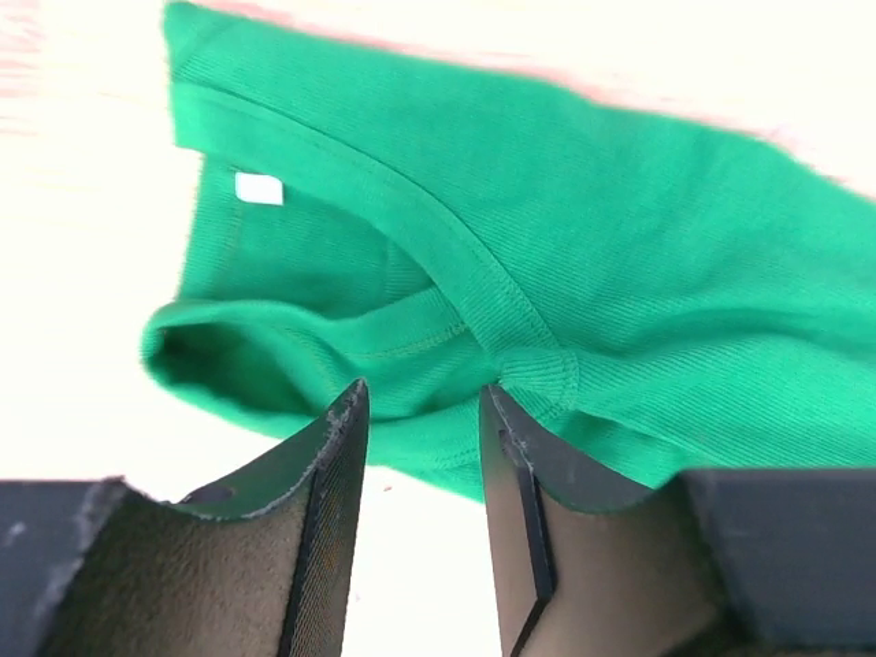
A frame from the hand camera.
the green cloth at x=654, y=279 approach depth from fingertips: 2.4 inches.
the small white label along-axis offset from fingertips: 4.4 inches.
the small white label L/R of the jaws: Left.
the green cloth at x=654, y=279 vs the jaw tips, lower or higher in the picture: Higher.
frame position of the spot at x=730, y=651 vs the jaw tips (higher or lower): Lower.
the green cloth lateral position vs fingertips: Right by 3.3 inches.
